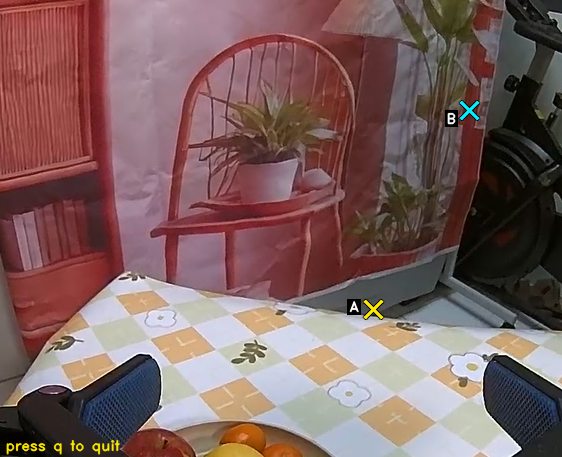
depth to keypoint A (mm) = 1365
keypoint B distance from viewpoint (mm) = 1268
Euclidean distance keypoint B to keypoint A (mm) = 610
